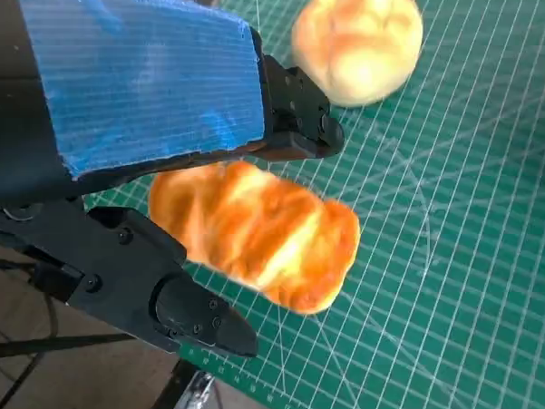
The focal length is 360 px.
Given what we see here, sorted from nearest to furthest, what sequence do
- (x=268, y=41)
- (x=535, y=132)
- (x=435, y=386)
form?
(x=435, y=386)
(x=535, y=132)
(x=268, y=41)

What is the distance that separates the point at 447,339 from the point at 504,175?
98 millimetres

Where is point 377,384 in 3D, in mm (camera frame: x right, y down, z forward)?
(52, 89, 175)

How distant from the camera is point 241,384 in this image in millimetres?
183

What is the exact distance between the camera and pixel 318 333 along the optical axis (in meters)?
0.187

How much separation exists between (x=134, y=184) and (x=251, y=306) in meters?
0.115

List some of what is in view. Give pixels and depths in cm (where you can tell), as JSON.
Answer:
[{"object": "roll", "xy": [257, 232]}, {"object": "bun", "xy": [357, 41], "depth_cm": 19.8}]

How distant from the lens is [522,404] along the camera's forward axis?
6.42 inches

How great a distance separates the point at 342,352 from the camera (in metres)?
0.182

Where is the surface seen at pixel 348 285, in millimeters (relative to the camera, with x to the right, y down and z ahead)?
(41, 44, 193)

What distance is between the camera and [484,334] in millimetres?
175

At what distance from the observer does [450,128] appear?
217 mm

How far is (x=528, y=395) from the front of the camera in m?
0.164

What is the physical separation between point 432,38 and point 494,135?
3.24 inches

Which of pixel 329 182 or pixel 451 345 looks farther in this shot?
pixel 329 182

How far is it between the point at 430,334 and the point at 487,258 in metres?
0.050

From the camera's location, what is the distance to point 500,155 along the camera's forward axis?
206mm

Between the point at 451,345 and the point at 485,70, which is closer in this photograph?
the point at 451,345
